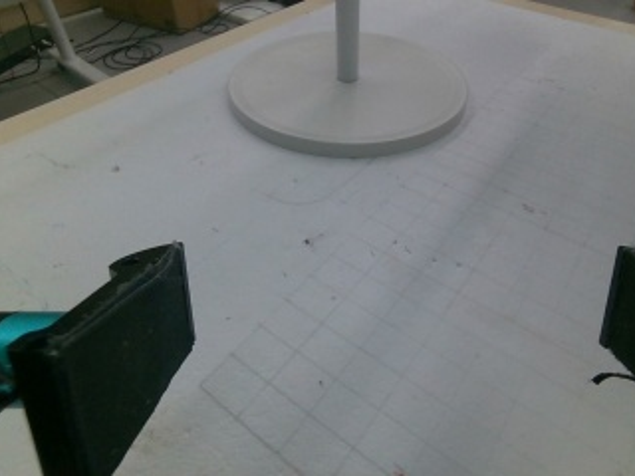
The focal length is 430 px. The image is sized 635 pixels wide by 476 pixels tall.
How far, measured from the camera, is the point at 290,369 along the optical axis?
202 mm

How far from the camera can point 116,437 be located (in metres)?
0.071

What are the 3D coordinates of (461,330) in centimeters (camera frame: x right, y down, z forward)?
(7.3, 4.7, 21.2)

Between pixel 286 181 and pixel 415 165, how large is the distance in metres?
0.094

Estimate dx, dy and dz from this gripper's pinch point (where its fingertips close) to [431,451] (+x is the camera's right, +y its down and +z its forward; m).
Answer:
(0.028, 0.080, 0.061)

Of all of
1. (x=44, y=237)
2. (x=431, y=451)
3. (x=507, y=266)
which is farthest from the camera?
(x=44, y=237)

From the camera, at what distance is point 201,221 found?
27.4 cm

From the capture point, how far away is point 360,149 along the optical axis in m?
0.313

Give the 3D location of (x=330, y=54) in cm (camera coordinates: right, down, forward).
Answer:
(1.3, -17.6, 41.3)

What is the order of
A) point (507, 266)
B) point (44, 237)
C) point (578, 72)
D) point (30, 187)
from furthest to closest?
point (578, 72) → point (30, 187) → point (44, 237) → point (507, 266)

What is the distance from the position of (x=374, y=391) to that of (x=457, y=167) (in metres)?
0.182

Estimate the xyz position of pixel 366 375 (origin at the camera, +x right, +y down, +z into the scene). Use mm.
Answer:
(23, 64, 198)

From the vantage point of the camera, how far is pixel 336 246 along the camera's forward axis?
0.838 ft

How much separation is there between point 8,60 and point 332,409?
2262 millimetres

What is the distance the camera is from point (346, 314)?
222mm

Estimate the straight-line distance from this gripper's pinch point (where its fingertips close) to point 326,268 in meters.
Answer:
0.132

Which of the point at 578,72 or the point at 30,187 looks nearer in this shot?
the point at 30,187

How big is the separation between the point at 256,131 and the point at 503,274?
0.209m

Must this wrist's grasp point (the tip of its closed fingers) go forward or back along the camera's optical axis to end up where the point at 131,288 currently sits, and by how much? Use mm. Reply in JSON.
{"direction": "back", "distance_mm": 35}

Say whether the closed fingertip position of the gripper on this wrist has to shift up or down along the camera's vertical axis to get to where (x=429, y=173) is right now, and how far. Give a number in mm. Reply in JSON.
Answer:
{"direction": "up", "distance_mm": 53}

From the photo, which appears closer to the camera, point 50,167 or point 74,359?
point 74,359

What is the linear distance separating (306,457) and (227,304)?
0.288 ft

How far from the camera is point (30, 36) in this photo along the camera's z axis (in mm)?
2011

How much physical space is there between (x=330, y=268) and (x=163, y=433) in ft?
0.370

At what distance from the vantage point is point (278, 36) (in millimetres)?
478

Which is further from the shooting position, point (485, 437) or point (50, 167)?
point (50, 167)

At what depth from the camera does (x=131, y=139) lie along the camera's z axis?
1.116 ft
